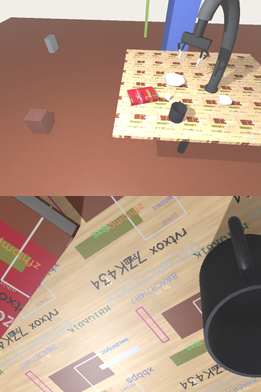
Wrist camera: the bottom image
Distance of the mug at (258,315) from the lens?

The scene depth at the mug at (258,315) is 42.1 centimeters.

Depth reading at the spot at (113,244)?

Looking through the camera, the spot at (113,244) is about 40.6 centimeters away.

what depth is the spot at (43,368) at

The spot at (43,368) sits 49.7 centimeters from the camera.

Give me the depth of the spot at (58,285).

The distance from the camera to the spot at (58,285) is 43.6 centimeters.

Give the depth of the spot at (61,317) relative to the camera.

The scene depth at the spot at (61,317) is 45.6 centimeters.

